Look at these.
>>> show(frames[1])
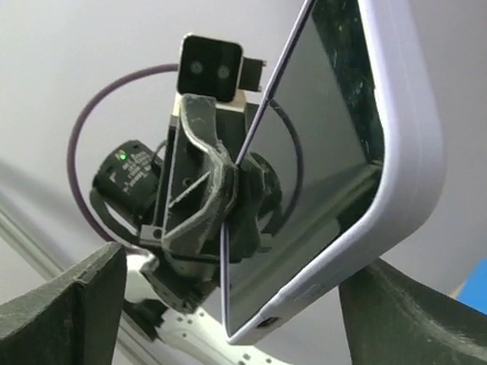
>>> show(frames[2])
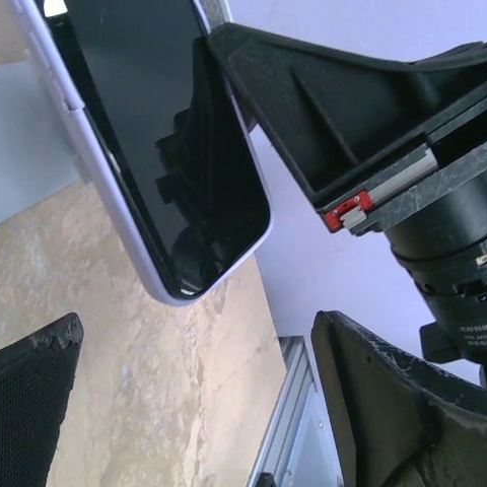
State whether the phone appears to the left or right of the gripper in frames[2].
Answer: left
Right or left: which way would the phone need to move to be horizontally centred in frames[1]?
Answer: left
